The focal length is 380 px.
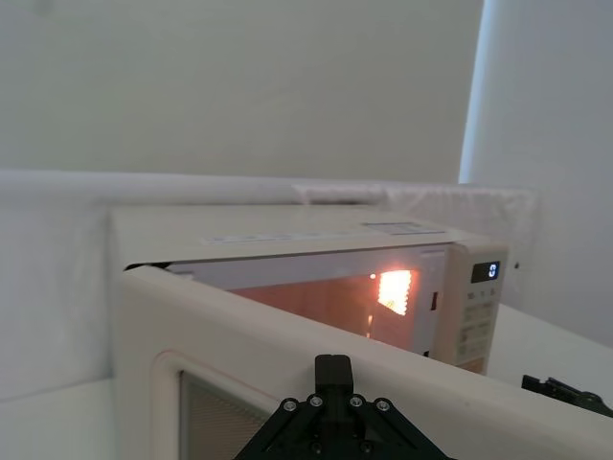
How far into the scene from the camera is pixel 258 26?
0.659 metres

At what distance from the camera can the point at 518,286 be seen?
1042mm

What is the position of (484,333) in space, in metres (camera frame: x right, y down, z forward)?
(0.220, 0.130, 0.478)

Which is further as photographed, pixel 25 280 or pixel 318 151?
pixel 318 151

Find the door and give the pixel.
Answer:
(286, 332)

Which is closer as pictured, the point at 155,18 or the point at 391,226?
the point at 391,226

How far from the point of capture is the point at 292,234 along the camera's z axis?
1.332ft

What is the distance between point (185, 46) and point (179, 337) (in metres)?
0.533

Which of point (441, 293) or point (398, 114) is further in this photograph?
point (398, 114)

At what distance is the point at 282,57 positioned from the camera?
695mm

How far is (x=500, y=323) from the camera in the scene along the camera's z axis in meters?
0.857

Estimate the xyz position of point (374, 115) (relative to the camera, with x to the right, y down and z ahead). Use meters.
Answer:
(0.143, -0.256, 0.847)

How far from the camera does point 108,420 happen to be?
18.77 inches

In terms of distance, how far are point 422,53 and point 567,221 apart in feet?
1.818

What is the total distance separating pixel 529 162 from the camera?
0.996 meters

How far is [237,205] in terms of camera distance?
1.913ft

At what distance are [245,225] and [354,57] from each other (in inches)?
20.65

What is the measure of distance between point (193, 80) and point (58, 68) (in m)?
0.187
